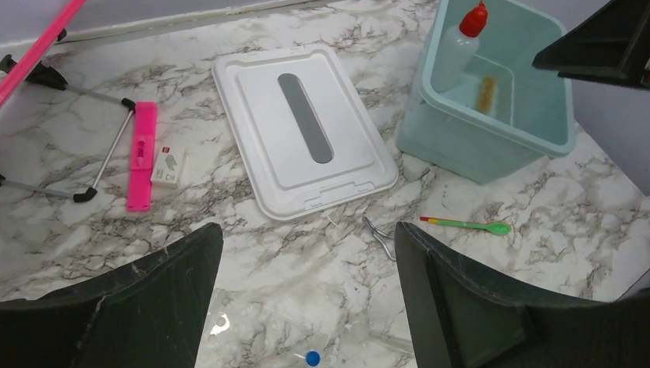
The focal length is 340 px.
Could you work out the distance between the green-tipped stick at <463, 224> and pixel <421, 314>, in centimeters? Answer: roughly 42.5 centimeters
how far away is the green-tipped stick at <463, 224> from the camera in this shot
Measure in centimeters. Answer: Looks like 49.9 centimeters.
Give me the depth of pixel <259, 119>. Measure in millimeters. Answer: It's 493 millimeters away.
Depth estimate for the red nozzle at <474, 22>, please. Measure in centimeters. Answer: It's 50.6 centimeters away.
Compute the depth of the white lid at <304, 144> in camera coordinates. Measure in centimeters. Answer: About 49.1 centimeters from the camera.
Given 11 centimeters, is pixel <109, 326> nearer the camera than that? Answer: Yes.
